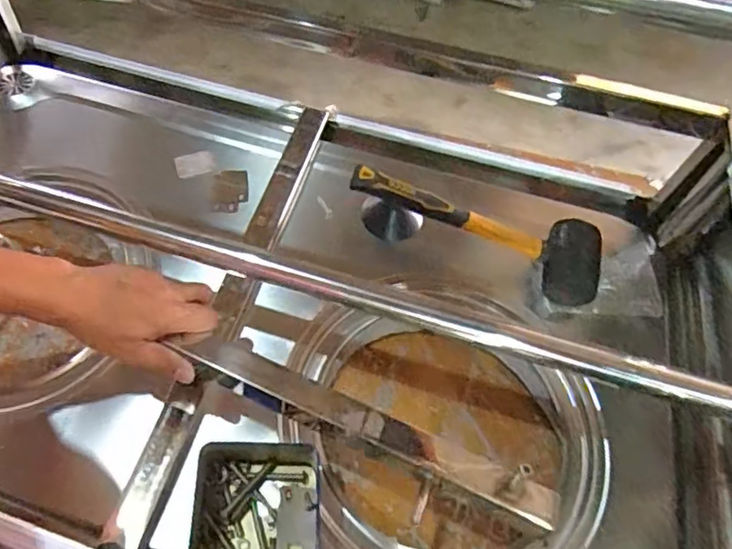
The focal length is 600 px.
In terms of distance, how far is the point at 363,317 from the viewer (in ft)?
2.44

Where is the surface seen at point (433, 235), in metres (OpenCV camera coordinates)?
(0.087, -0.055, 0.820)

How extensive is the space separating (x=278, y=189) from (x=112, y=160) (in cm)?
25.6

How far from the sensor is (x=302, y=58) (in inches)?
79.63

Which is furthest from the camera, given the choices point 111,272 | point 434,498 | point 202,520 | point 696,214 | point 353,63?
point 353,63

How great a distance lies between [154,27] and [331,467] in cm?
199.4

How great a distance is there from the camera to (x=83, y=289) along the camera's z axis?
1.605 feet

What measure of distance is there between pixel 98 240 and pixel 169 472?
0.33 m

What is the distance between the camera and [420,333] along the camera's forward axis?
0.77 metres

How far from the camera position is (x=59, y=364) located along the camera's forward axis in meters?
0.69

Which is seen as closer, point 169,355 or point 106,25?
point 169,355

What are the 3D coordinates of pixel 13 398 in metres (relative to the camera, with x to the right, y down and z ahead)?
(-0.401, 0.140, 0.657)

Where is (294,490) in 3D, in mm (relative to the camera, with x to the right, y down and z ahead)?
(-76, 217, 628)

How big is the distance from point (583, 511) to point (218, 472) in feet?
1.25

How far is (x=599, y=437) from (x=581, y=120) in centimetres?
167.0

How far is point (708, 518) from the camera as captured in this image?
689 mm

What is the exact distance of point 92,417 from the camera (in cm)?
65.8

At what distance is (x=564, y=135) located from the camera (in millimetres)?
2177

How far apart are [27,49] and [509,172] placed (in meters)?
0.80

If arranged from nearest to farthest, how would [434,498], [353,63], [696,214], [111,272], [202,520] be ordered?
[111,272] < [202,520] < [434,498] < [696,214] < [353,63]

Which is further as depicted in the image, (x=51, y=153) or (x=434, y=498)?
(x=51, y=153)

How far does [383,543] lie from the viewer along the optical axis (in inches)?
25.52

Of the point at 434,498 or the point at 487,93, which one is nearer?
the point at 434,498
